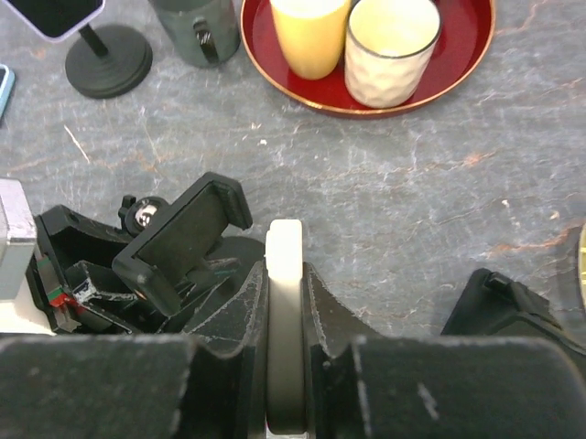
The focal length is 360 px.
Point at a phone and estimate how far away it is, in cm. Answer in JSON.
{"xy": [53, 18], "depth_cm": 34.0}
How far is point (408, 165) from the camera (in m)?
0.387
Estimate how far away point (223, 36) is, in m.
0.415
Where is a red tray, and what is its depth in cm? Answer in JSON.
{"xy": [469, 18], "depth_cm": 43.7}
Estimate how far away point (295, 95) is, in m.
0.395
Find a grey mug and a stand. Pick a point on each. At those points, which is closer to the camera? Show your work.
Grey mug: pixel (200, 26), depth: about 37.5 cm
Stand: pixel (108, 61), depth: about 44.7 cm
Comparison: 37.5 < 44.7
Closer to the camera: grey mug
